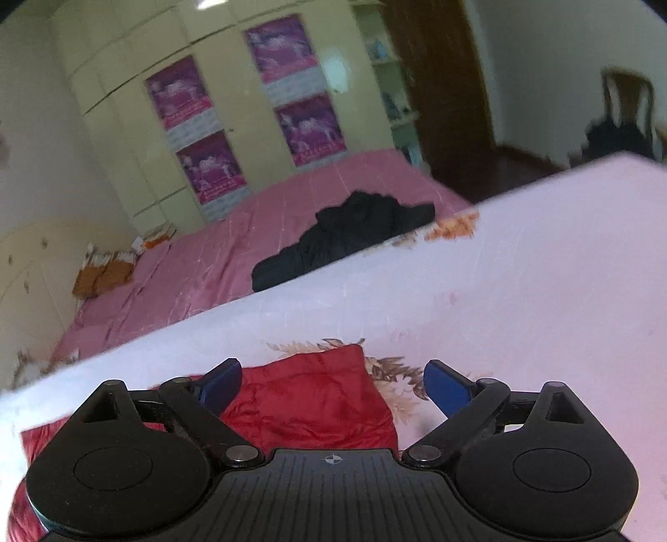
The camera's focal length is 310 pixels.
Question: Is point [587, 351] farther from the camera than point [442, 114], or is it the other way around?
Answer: Point [442, 114] is farther.

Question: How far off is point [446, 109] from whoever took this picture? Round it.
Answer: Around 227 centimeters.

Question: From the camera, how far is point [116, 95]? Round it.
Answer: Close to 143 centimeters.

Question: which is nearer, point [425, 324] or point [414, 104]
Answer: Point [425, 324] is the nearer one.

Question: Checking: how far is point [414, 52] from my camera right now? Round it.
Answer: 197 centimeters or so.

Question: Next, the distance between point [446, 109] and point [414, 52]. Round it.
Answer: About 58 centimeters, straight-line.

